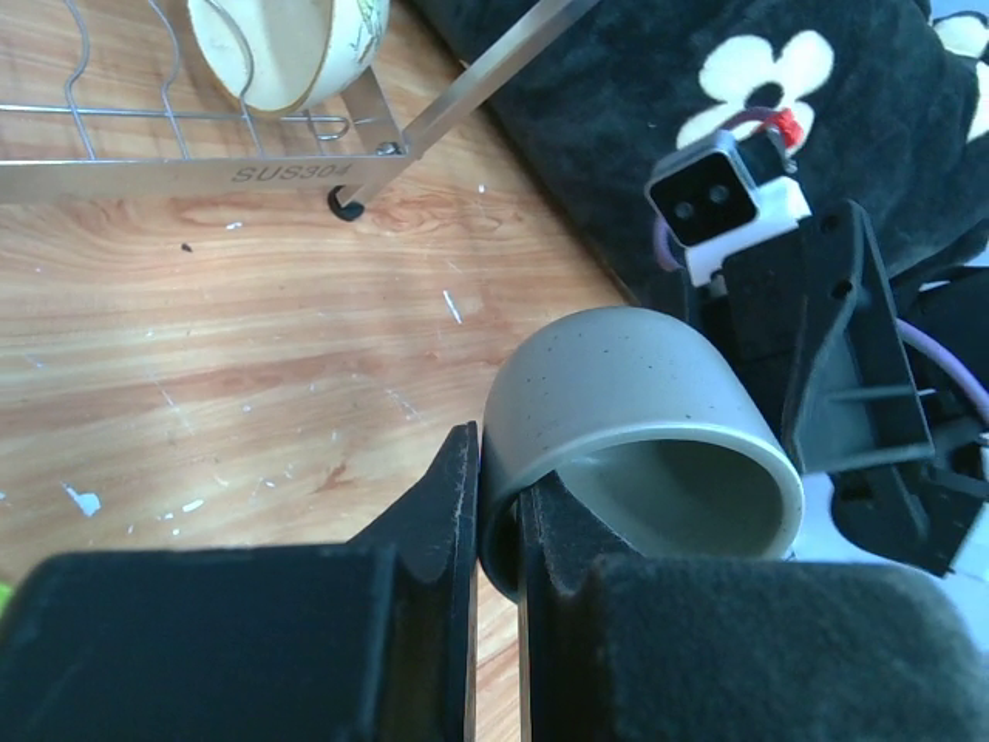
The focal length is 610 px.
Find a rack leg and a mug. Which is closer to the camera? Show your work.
Rack leg: at (541, 27), depth ≈ 30.6 cm
Mug: at (620, 401), depth ≈ 11.2 cm
Compare the depths: 11.2 < 30.6
Closer: mug
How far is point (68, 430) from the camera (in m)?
0.249
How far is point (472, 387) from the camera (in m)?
0.426
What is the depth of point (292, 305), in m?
0.342
